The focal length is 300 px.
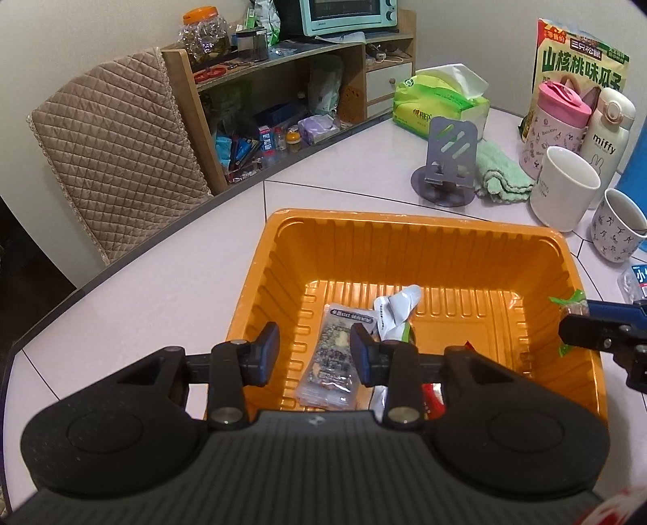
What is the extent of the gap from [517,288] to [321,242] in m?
0.202

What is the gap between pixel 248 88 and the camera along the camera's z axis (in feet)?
3.516

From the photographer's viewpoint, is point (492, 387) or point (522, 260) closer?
point (492, 387)

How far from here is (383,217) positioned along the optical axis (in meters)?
0.246

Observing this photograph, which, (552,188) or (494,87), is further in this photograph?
(494,87)

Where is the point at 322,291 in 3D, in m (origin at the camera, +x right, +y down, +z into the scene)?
(0.005, 0.034, 0.284)

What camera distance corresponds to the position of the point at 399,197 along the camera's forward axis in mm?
363

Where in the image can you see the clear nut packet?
(336, 364)

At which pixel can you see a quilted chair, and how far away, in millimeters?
[117,162], 719 millimeters

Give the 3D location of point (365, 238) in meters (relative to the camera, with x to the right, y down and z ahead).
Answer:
(0.041, -0.014, 0.255)

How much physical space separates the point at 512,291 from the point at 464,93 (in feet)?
1.010

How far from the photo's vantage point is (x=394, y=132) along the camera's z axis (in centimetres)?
47.1

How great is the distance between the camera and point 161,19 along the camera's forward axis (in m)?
0.678

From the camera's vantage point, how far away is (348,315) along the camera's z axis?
0.794ft

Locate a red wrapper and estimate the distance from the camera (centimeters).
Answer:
(433, 397), 18.5 centimeters

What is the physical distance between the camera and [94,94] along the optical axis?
56.9 cm

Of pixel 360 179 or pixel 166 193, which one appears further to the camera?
pixel 166 193

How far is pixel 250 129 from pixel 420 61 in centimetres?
75.0

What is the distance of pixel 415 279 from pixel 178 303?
239 mm

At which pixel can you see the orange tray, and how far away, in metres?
(402, 220), 0.241 metres

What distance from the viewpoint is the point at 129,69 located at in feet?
1.945

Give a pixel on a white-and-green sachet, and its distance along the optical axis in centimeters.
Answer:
(394,315), 23.0 centimeters
